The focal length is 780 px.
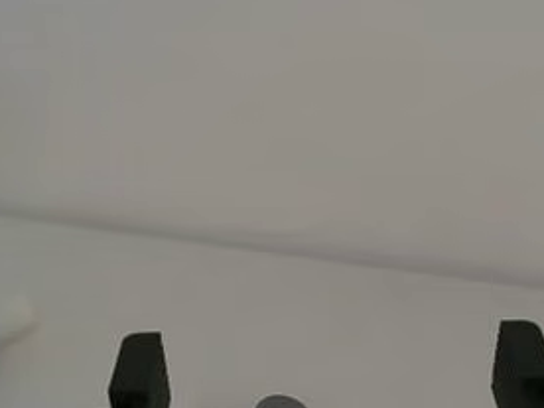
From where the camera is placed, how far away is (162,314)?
0.45 m

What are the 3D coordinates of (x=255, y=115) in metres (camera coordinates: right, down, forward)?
(-0.010, -0.053, 0.476)

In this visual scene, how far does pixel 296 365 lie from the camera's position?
1.352 feet

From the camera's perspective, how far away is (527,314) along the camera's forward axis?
450mm

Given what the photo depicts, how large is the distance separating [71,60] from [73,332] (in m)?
0.17

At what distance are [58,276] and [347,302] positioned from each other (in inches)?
7.05

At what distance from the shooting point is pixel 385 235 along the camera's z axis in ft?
1.62

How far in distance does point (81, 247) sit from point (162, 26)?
15.3 cm

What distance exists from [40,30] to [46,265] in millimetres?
145

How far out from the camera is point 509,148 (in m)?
0.45

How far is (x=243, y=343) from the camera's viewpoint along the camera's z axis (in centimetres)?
42.7

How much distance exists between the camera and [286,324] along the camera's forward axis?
44.2cm

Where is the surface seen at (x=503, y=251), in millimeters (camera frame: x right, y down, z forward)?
(145, 30, 479)

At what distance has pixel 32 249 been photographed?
1.668ft

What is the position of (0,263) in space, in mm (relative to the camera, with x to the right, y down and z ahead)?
(-171, 38, 495)

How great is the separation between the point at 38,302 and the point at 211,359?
11.6cm

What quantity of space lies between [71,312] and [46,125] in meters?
0.14

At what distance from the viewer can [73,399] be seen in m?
0.39
